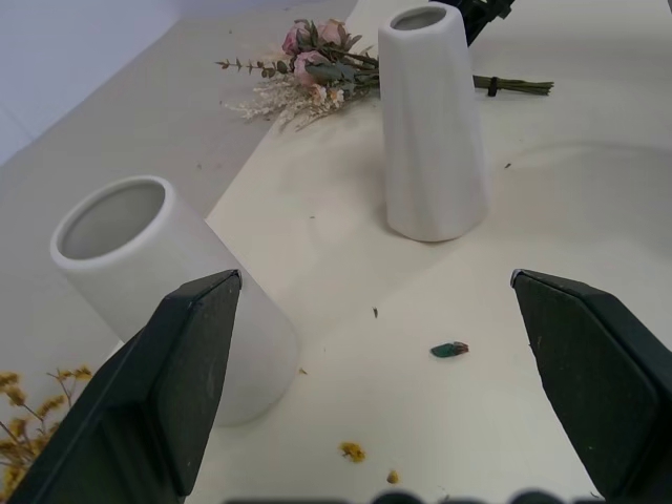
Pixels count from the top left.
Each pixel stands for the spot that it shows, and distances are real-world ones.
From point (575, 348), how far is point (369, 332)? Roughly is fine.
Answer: Approximately 0.19 m
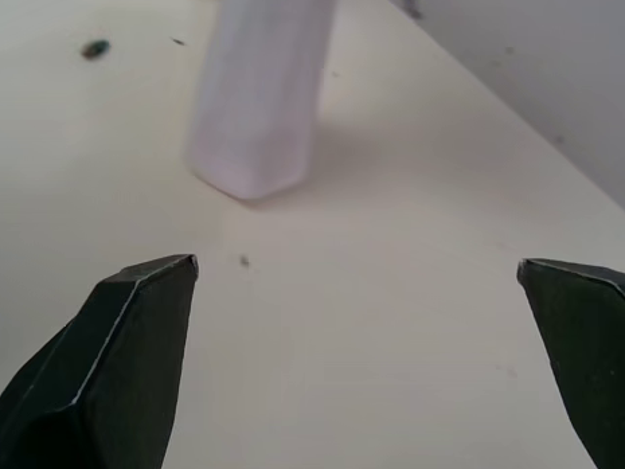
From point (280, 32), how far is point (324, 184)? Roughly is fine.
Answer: Approximately 0.13 m
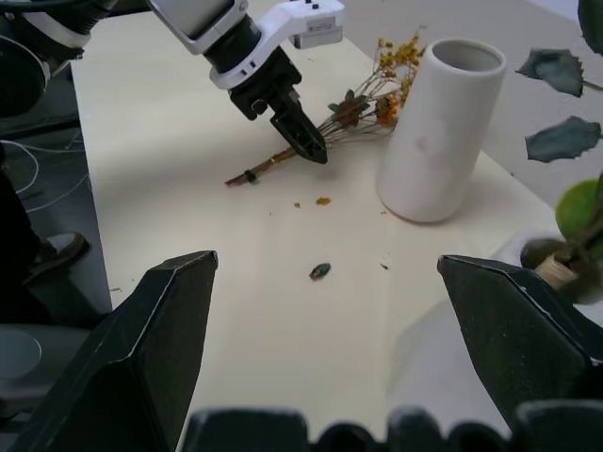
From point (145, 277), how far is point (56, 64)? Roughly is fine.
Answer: Approximately 0.30 m
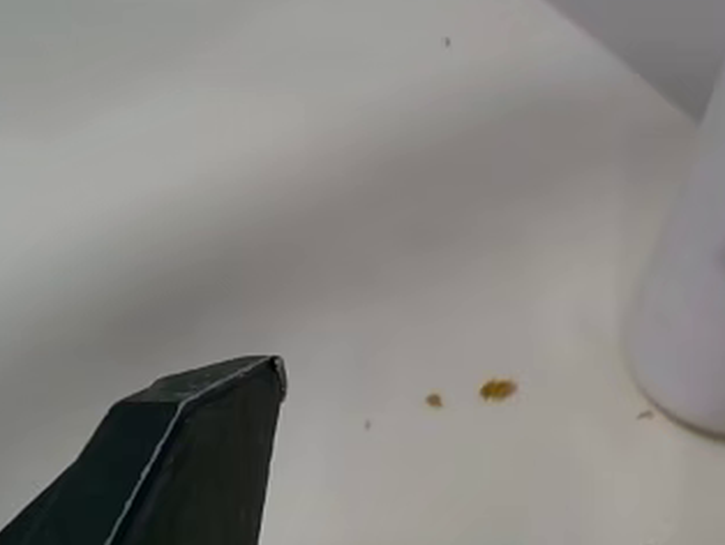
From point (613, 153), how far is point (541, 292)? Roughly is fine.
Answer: Approximately 0.12 m
